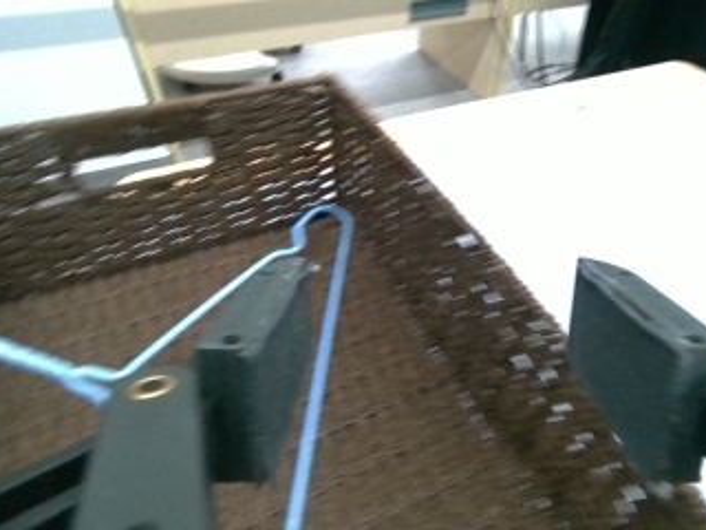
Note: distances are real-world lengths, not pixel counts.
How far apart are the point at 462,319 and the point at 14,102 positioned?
1.336 meters

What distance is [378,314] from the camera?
1.067 ft

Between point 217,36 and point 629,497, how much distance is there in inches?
55.88

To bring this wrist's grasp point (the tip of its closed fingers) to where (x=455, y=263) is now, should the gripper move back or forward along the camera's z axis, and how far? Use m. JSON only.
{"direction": "forward", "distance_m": 0.128}

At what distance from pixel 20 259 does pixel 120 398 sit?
32.5cm

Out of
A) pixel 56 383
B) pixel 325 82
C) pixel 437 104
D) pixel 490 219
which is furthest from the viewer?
pixel 437 104

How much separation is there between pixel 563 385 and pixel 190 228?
281 mm

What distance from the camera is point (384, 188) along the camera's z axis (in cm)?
29.6

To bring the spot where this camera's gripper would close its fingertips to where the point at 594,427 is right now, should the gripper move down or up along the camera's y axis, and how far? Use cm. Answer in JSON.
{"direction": "down", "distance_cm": 5.6}

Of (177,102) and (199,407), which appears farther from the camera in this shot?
(177,102)

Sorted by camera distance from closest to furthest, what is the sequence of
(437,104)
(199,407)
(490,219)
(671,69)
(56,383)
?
(199,407) < (56,383) < (490,219) < (671,69) < (437,104)

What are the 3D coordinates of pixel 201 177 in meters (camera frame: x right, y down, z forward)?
(-0.105, -0.061, 0.345)

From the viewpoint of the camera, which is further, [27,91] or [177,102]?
[27,91]

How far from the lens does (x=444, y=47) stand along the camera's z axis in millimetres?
1959

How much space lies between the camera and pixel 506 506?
23.7cm

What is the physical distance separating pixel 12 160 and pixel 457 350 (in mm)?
282

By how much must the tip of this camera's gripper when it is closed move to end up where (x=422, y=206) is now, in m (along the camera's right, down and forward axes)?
(0.019, -0.039, 0.142)

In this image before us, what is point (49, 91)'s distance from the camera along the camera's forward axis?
3.962 feet

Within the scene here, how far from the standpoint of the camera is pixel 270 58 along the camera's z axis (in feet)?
5.961

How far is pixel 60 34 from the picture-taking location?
3.773 feet

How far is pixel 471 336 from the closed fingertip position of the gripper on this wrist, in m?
0.150

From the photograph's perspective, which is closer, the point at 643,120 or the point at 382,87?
the point at 643,120

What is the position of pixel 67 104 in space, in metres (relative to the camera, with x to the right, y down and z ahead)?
(-0.706, -0.398, 1.242)

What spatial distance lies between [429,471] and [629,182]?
0.351m

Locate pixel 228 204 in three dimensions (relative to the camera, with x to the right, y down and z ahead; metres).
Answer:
(-0.092, -0.045, 0.365)

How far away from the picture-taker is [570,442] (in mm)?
200

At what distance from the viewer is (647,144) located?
1.600 feet
